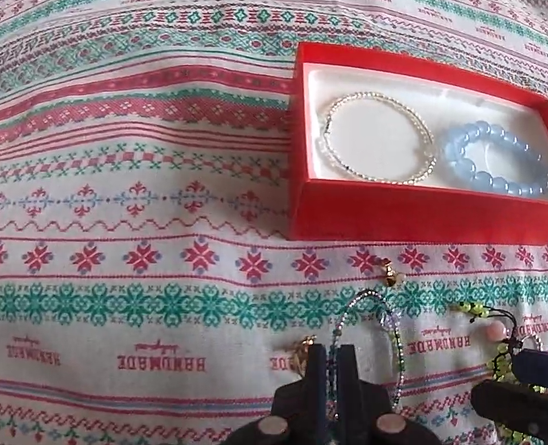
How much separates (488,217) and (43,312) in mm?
225

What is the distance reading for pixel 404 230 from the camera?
0.568 feet

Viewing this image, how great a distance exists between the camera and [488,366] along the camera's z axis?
155mm

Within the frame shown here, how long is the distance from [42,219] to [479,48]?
389 millimetres

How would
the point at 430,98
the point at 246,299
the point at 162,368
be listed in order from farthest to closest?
1. the point at 430,98
2. the point at 246,299
3. the point at 162,368

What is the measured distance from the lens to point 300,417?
77 millimetres

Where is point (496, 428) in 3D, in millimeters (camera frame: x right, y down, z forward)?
(116, 108, 137)

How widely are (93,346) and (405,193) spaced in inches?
6.01

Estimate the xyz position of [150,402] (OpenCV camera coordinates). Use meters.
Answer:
(-0.058, 0.076, 0.135)

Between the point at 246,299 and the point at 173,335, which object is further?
the point at 246,299

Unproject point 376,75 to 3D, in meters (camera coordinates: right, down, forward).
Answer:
(0.056, -0.087, 0.186)

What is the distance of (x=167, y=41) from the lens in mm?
218

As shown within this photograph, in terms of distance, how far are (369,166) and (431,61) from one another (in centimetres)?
8.1

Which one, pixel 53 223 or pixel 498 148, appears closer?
pixel 53 223

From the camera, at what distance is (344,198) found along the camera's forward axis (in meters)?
0.146

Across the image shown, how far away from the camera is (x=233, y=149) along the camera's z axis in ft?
0.671

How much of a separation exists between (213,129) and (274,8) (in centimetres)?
12.5

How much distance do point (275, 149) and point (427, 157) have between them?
0.289 feet

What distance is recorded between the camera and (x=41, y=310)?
0.452 ft

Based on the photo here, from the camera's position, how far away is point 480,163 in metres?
0.173

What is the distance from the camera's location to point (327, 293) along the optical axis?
0.551ft

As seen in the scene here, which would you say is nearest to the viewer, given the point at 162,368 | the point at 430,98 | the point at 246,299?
the point at 162,368

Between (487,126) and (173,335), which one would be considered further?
(487,126)
